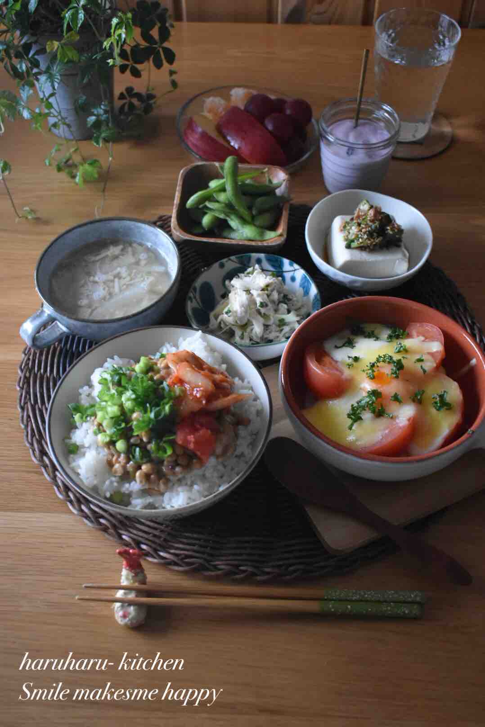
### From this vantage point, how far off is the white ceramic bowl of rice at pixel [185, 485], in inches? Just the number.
24

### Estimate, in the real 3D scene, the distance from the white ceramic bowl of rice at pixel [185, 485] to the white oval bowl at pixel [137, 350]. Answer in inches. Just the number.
5

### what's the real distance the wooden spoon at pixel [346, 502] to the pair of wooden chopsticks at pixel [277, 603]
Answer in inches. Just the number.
3

